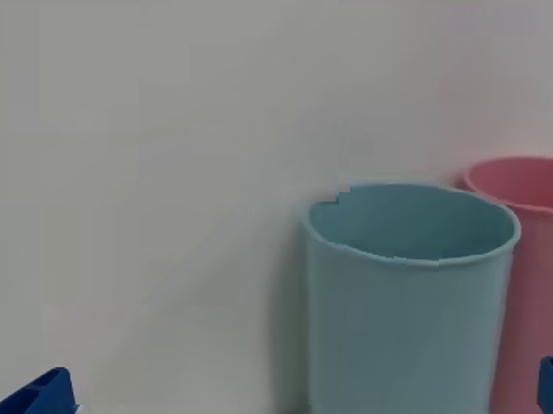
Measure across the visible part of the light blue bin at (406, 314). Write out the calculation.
Actual span ≈ 13.7 cm
Edges: (310, 348), (495, 348)
Span in the image = 495 - 310 = 185 px
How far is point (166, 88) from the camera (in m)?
0.425
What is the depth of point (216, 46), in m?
0.433
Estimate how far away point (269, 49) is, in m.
0.452
